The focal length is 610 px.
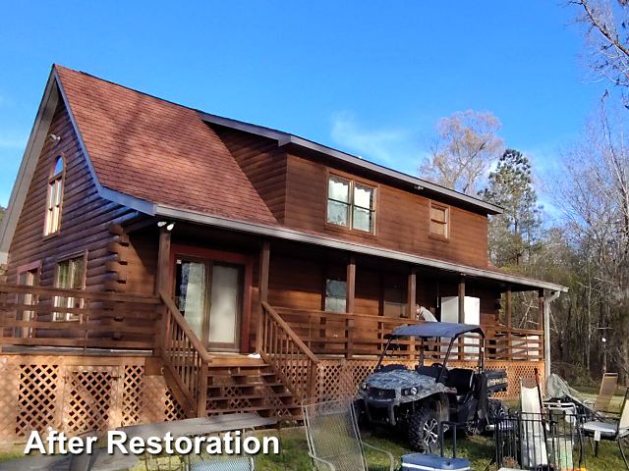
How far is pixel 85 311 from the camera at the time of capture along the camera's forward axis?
939 centimetres

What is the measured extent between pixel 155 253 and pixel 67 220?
11.1 ft

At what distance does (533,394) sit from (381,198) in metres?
9.48

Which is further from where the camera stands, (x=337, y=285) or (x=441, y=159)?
(x=441, y=159)

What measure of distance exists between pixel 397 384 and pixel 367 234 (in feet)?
25.2

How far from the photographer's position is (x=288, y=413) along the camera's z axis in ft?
34.8

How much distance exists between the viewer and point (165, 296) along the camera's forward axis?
10227 millimetres

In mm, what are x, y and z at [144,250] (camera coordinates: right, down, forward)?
(-3381, 304, 12242)

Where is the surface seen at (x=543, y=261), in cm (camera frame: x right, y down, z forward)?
(1359, 154, 3634)

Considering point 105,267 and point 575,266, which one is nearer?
point 105,267

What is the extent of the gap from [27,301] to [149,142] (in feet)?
18.3

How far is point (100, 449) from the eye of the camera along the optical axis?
20.7 feet

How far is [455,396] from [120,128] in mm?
9385

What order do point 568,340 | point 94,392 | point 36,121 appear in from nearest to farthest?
1. point 94,392
2. point 36,121
3. point 568,340

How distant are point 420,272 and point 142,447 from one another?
11369 mm

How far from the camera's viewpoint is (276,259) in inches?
569

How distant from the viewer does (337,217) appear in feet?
51.2

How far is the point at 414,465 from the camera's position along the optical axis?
5.28m

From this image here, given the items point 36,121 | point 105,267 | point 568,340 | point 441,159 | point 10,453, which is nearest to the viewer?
point 10,453

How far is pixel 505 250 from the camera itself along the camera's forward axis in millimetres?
37125

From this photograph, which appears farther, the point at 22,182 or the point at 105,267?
the point at 22,182

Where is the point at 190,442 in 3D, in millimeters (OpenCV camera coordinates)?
(-1218, 2026, 6012)

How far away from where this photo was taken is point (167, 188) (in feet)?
40.7
